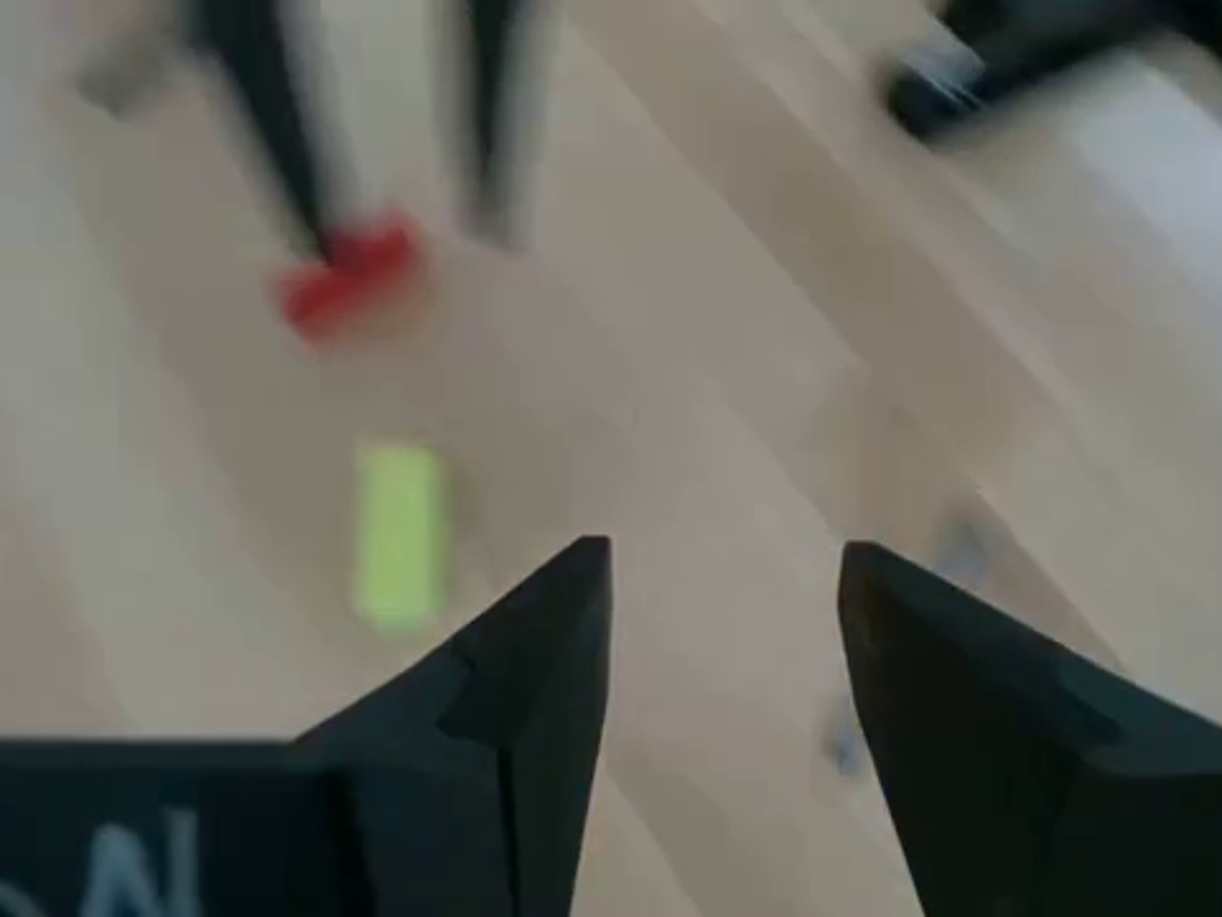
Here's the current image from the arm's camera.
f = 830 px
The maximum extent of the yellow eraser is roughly 5 cm.
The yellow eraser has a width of 2 cm.
